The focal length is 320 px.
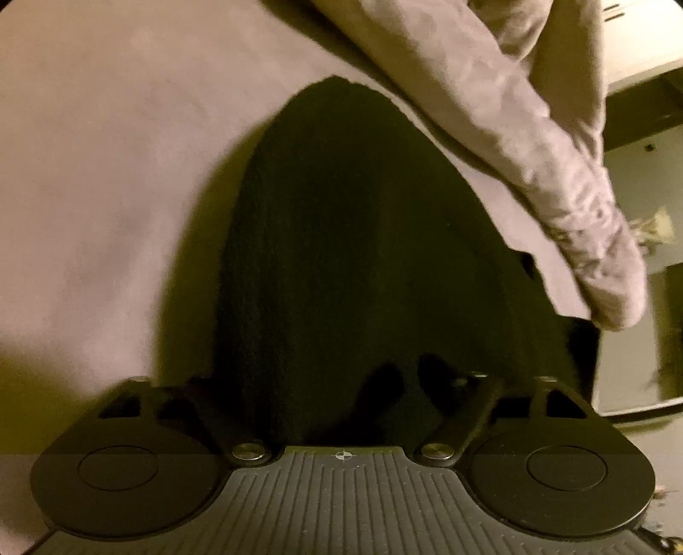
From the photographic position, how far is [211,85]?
6.04 inches

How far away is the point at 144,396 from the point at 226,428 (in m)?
0.032

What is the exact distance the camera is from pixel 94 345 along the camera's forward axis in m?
0.087

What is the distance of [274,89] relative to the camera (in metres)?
0.185

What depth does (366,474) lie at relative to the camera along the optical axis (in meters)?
0.056

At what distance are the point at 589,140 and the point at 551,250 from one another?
0.883 ft

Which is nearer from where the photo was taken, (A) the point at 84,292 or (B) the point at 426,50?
(A) the point at 84,292

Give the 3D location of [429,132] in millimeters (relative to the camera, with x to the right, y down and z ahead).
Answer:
(94, -163, 311)

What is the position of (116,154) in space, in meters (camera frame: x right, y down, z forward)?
(-0.101, -0.058, 0.109)

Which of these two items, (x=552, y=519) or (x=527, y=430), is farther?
(x=527, y=430)

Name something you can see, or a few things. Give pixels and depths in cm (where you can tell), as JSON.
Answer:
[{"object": "duvet", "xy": [533, 150], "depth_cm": 34.6}, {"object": "black garment", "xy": [354, 256]}, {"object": "mauve bed sheet", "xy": [107, 170], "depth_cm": 10.6}]

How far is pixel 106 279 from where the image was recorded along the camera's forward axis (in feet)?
0.317

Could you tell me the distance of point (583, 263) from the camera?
0.548m

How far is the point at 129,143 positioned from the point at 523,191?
0.487 meters

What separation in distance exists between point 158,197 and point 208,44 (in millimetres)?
135

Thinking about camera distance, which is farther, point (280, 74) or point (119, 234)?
point (280, 74)

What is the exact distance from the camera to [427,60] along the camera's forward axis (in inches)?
9.68

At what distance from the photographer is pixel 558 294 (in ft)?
1.481
